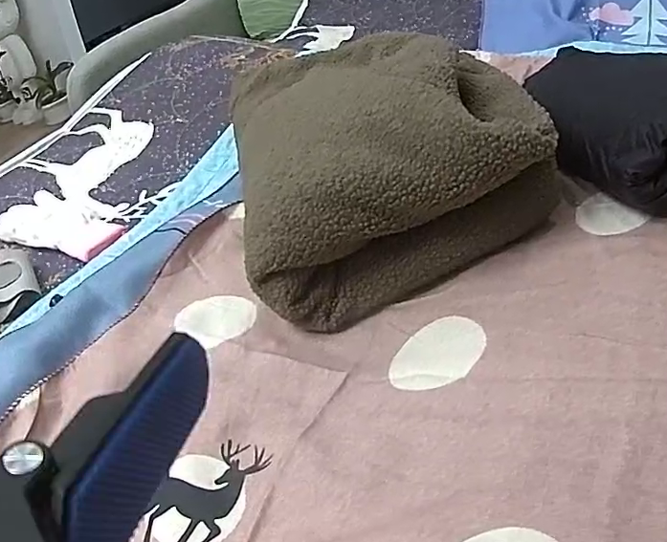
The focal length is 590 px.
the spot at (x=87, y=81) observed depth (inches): 42.5
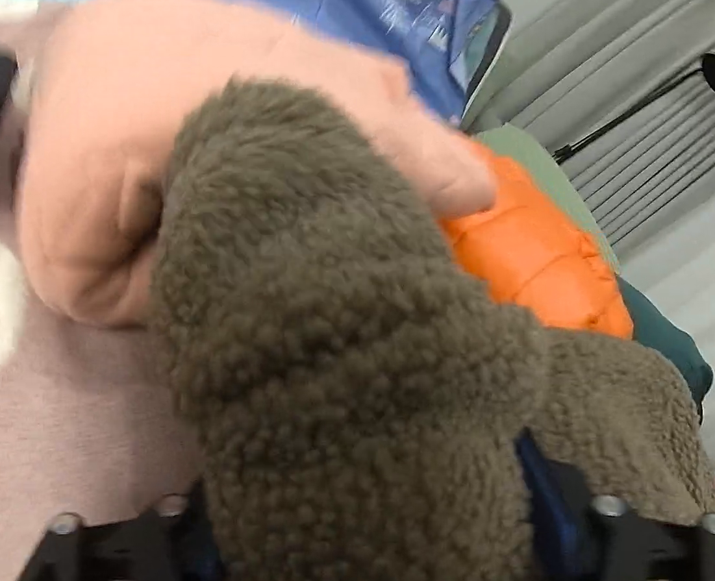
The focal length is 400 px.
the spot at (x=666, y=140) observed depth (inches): 33.9
